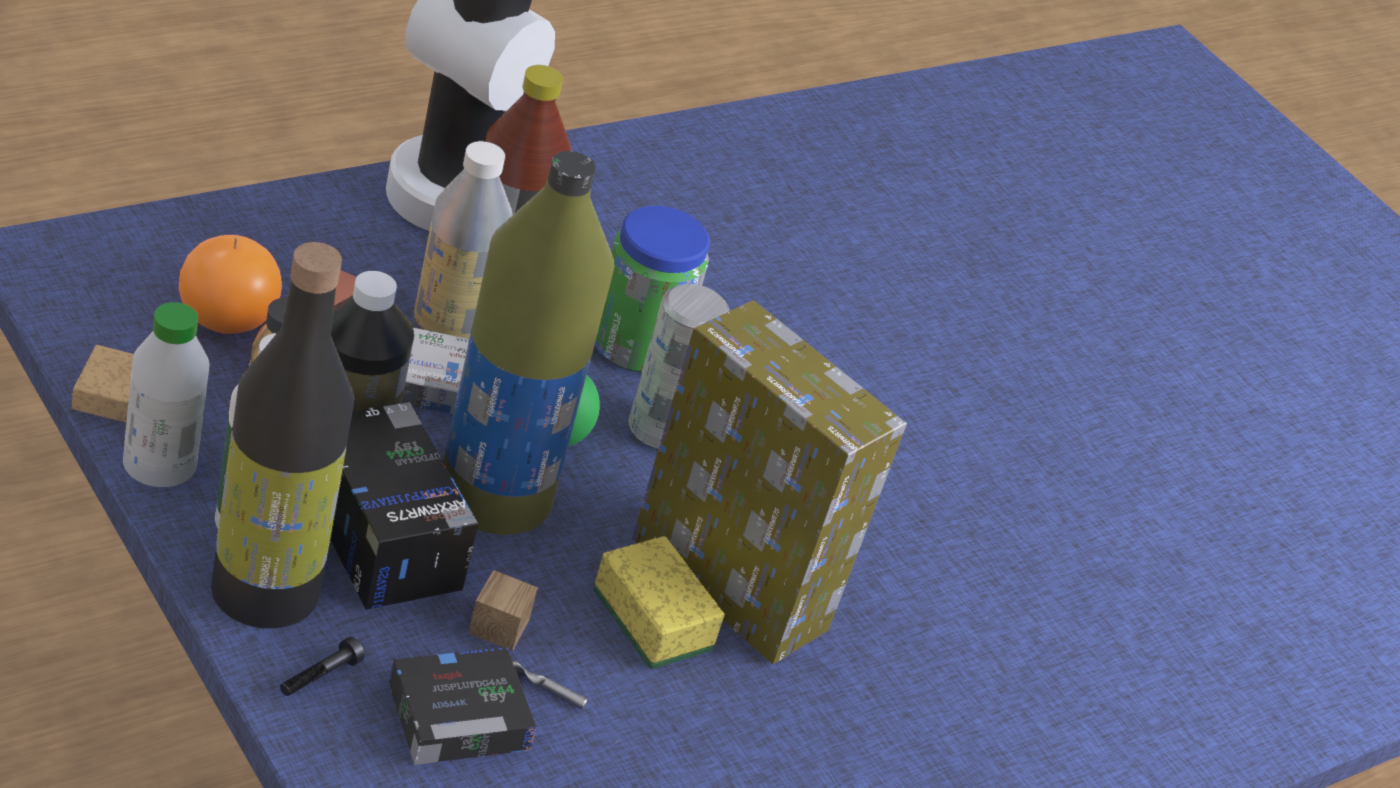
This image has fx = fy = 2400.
For the bottle near (530, 352), is its width over 0.4 feet?
Answer:
No
